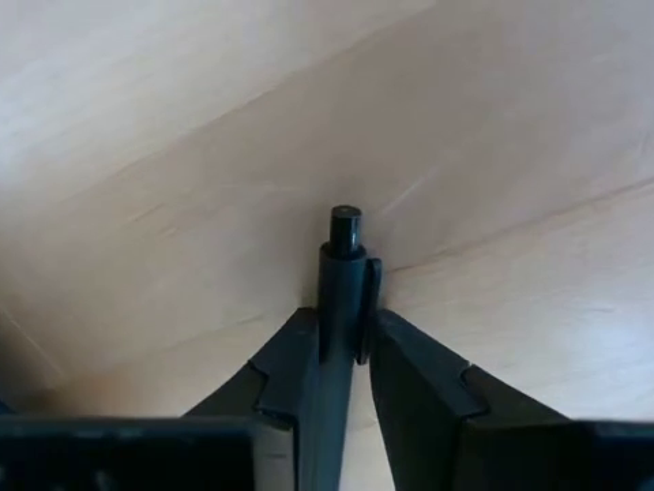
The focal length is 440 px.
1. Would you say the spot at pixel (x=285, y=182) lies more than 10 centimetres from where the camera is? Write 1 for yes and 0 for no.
0
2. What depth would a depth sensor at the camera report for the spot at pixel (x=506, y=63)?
~7.1 centimetres
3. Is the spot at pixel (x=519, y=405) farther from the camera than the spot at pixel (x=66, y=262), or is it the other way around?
The spot at pixel (x=66, y=262)
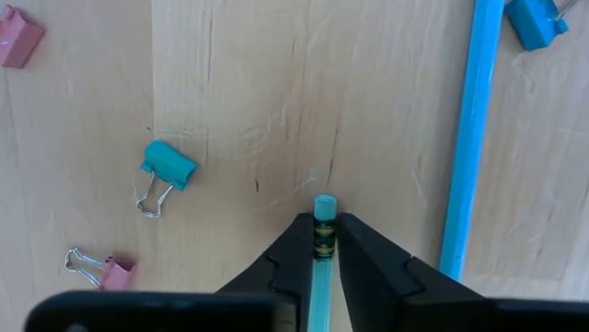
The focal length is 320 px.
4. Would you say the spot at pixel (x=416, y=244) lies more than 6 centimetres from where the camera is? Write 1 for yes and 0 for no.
1
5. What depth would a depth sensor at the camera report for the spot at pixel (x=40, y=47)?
~8.3 centimetres
